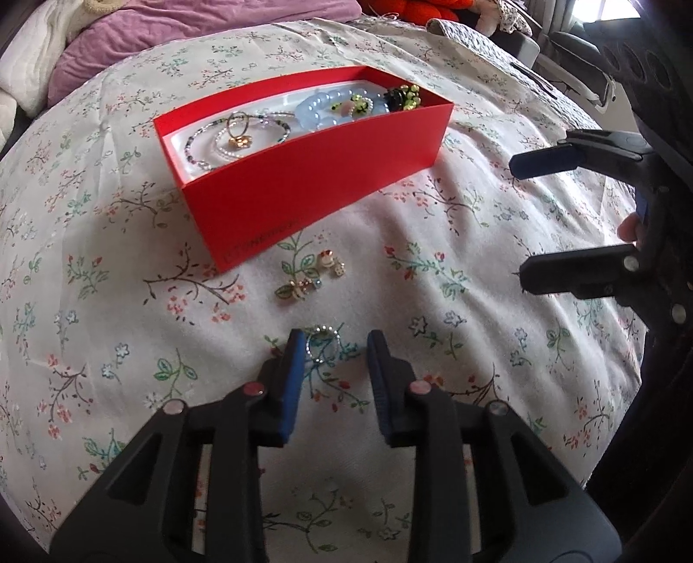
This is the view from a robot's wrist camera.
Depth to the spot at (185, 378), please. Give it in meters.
0.102 meters

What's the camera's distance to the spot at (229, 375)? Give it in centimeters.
10.7 centimeters

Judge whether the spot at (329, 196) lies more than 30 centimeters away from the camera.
no

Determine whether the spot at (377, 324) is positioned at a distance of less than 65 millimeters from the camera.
no

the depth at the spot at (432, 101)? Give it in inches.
6.2 inches

